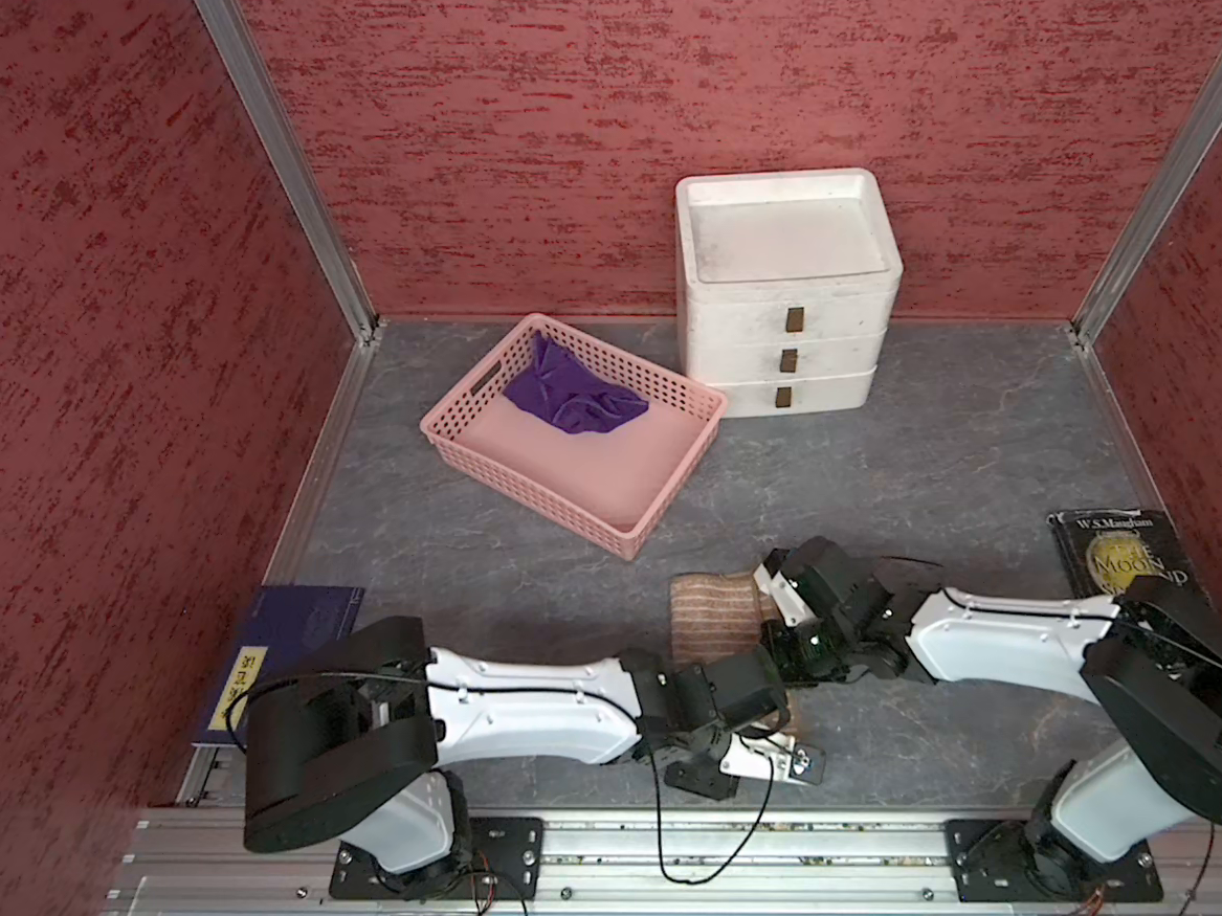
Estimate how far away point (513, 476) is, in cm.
96.6
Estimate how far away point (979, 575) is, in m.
0.963
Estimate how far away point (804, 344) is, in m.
1.005
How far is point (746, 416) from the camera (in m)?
1.110
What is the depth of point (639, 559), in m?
0.965
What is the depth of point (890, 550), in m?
0.984
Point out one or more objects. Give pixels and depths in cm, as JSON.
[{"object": "purple dishcloth", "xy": [559, 389], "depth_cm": 110.0}, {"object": "pink plastic basket", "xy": [614, 487], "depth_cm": 103.9}, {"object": "white three-drawer organizer", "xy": [781, 329], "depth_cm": 97.7}]
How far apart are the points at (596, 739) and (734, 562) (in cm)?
43.9
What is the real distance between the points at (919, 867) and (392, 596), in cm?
66.3
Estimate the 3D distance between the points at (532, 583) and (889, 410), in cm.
56.6
